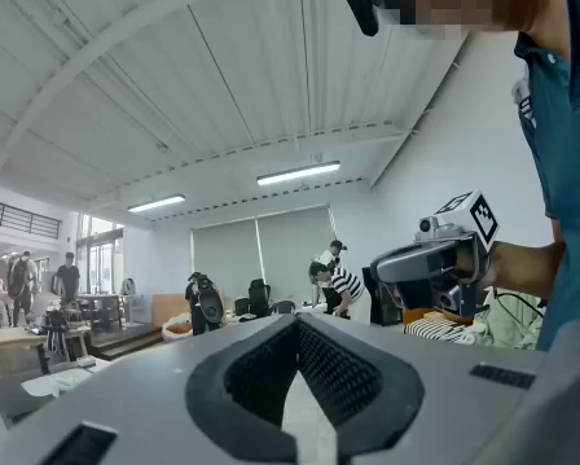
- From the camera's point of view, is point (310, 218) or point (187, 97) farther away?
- point (310, 218)
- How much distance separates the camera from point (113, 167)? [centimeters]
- 212 centimeters
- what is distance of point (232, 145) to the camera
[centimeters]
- 232 centimeters
